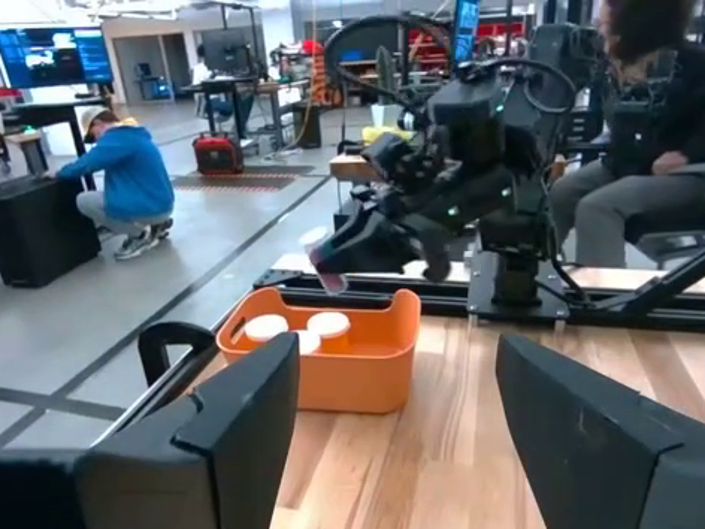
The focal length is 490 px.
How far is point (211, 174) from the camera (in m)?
5.149
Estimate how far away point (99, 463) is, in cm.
3.8
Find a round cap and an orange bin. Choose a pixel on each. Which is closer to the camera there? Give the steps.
Round cap: at (265, 322), depth: about 52.7 cm
Orange bin: at (354, 381), depth: about 45.8 cm
Compare the depths: 45.8 < 52.7
Answer: orange bin
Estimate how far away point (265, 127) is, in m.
5.697
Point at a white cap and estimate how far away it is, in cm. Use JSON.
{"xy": [311, 338], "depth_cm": 49.9}
